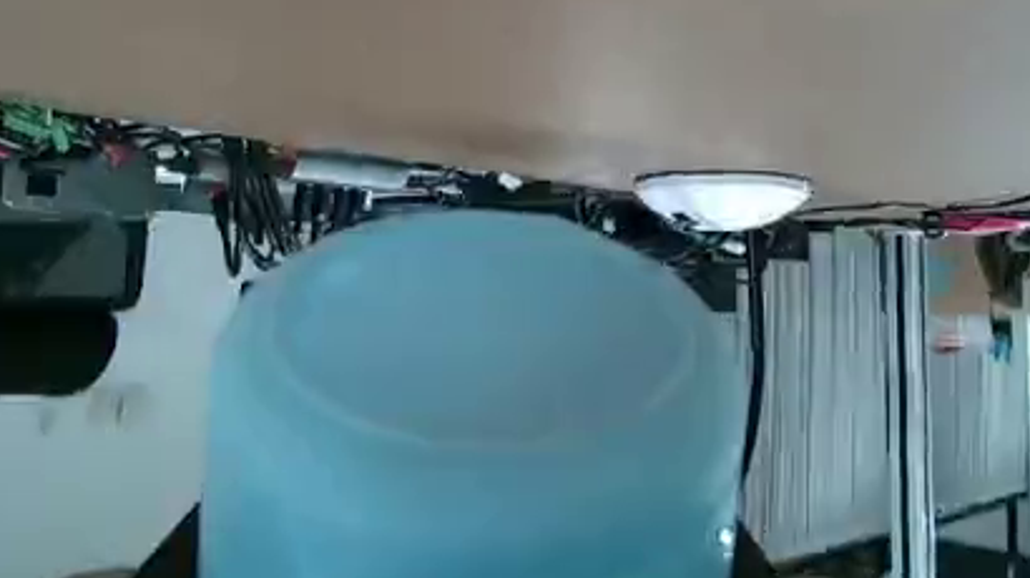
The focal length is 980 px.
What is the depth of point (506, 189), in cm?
88.7
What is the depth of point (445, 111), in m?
0.502
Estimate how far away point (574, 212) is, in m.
0.983
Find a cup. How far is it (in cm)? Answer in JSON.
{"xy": [471, 498], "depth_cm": 9.1}
